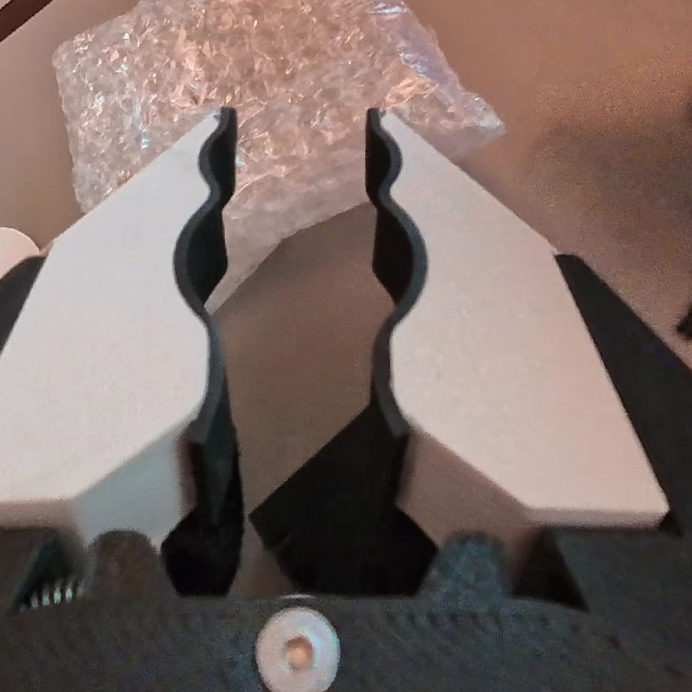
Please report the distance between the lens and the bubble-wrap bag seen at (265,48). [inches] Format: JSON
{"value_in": 8.0}

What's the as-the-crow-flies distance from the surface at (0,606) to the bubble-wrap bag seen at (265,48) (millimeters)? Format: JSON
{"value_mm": 187}

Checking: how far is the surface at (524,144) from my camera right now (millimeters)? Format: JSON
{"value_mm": 208}

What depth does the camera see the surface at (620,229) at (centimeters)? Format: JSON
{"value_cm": 19.7}

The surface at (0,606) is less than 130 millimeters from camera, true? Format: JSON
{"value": true}

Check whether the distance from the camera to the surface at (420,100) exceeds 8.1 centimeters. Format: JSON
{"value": true}

